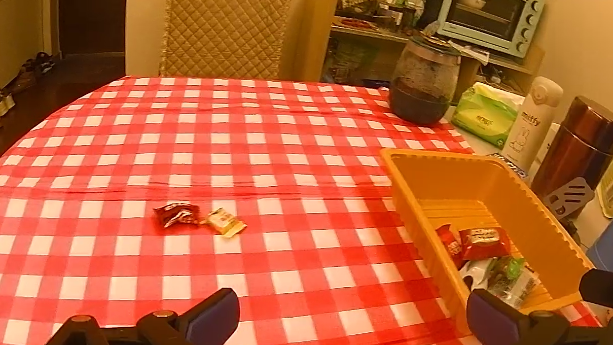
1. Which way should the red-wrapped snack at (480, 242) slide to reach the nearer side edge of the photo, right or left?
Right.
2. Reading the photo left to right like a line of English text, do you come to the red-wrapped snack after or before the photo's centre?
After.
